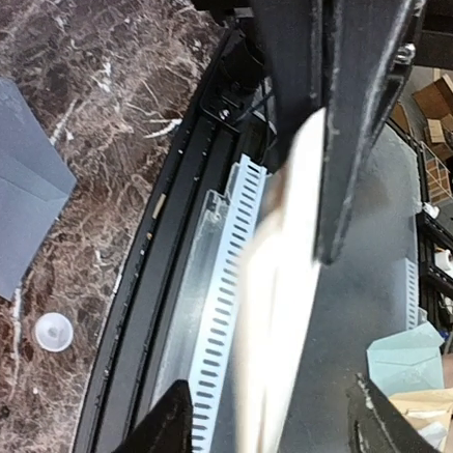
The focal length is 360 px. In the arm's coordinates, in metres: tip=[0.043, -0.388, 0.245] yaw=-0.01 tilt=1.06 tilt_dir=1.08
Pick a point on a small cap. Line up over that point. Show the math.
Small cap: pixel (55, 333)
Where the gripper would land: (97, 370)
Gap right in the image ≈ -0.046 m
Gap up in the image ≈ 0.021 m
Image right, in the arm's axes = (cos(yaw), sin(yaw)) = (cos(-0.01), sin(-0.01)) = (1.000, -0.010)
Image up, in the arm's axes = (-sin(yaw), cos(yaw)) = (0.010, 1.000)
Move = gap right · image right + gap up · image up = -0.046 · (1.000, -0.010) + 0.021 · (0.010, 1.000) = (-0.046, 0.021) m
New position = tip + move = (0.043, -0.388) + (-0.046, 0.021) = (-0.003, -0.367) m
Length of the move = √((-0.046)² + 0.021²) = 0.051 m
Lined up before the move (within 0.02 m)? 0.051 ≥ 0.02, so no
